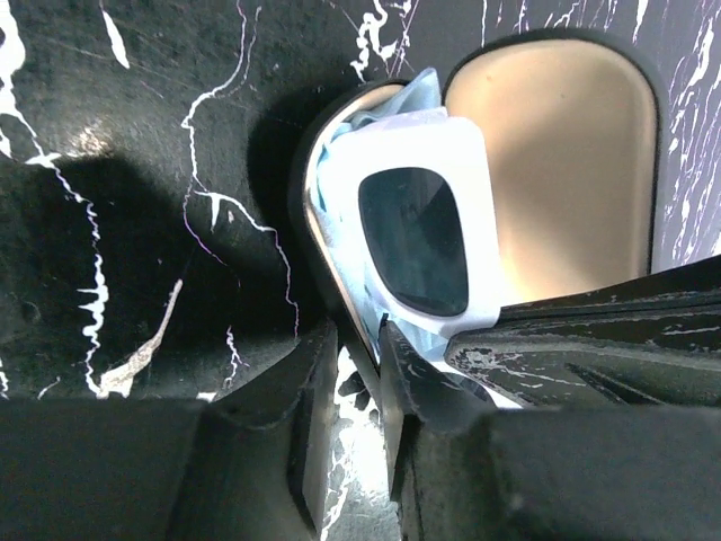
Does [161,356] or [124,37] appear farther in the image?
[161,356]

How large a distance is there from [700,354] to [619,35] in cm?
20.9

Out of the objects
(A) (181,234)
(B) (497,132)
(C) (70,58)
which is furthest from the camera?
(B) (497,132)

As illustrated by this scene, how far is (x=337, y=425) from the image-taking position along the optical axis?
17.5 centimetres

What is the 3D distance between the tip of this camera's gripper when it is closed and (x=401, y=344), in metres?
0.033

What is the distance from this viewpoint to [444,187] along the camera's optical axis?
0.358ft

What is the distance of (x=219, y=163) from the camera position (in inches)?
4.46

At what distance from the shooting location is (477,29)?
0.521 ft

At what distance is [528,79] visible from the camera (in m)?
0.127

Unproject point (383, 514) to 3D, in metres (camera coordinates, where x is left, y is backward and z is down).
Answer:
(-0.011, -0.219, 0.121)

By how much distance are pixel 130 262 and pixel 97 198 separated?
1.7cm

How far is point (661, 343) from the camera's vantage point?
95 mm

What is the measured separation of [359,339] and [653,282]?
0.267 feet

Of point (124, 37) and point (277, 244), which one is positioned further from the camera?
point (277, 244)

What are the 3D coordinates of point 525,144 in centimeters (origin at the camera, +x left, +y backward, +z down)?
(-5.1, -13.7, -4.1)

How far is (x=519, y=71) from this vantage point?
0.418 ft

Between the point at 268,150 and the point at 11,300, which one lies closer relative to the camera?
the point at 11,300

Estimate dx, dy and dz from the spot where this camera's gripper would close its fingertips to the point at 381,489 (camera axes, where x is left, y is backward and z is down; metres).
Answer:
(-0.011, -0.062, 0.085)

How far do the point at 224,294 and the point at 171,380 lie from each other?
28 millimetres

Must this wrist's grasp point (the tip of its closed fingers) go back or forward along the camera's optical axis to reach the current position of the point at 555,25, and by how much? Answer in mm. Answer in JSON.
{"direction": "forward", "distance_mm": 40}

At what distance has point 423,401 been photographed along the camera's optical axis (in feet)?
0.265

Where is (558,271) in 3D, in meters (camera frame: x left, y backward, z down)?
(-0.064, -0.144, -0.001)

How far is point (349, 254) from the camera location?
125 mm

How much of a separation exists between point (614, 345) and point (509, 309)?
3.2 cm

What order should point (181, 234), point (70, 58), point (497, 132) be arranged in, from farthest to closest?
point (497, 132) → point (181, 234) → point (70, 58)

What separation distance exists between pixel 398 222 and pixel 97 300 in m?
0.078

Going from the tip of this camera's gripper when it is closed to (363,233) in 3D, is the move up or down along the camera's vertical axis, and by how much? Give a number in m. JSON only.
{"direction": "up", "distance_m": 0.031}
